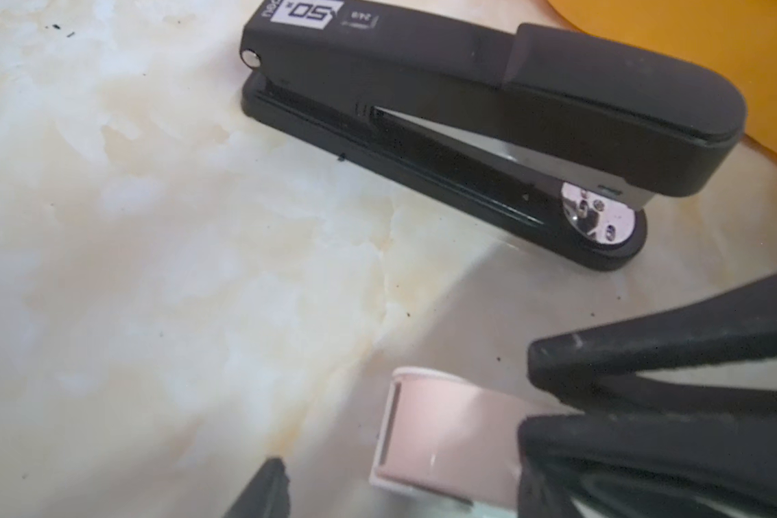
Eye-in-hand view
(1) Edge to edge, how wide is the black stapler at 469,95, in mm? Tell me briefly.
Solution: The black stapler at 469,95: about 56 mm.
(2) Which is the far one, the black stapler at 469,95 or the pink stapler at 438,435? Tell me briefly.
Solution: The black stapler is deeper.
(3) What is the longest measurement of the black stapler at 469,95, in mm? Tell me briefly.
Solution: I'd say 140 mm.
